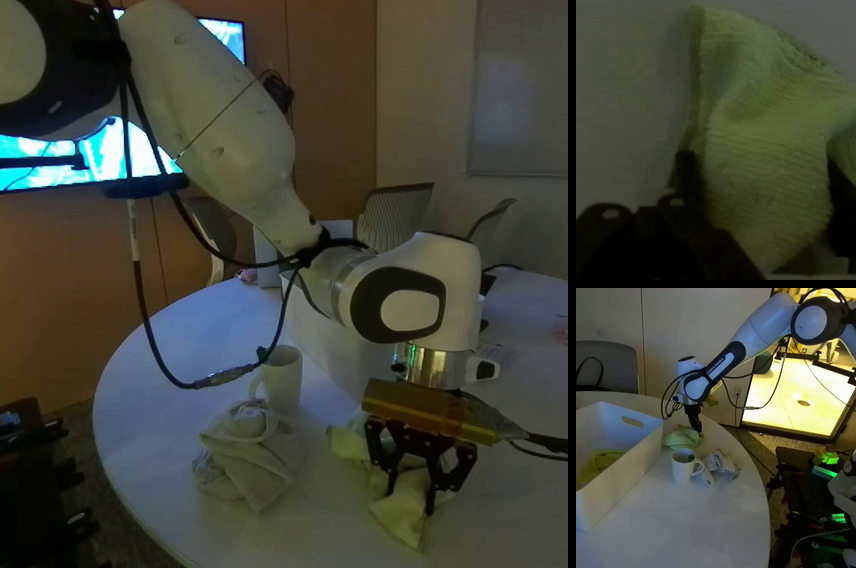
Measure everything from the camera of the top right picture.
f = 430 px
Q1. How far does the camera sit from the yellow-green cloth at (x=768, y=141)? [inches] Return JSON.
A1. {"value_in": 5.7}

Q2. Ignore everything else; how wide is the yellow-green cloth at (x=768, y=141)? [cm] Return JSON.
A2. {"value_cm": 8.5}

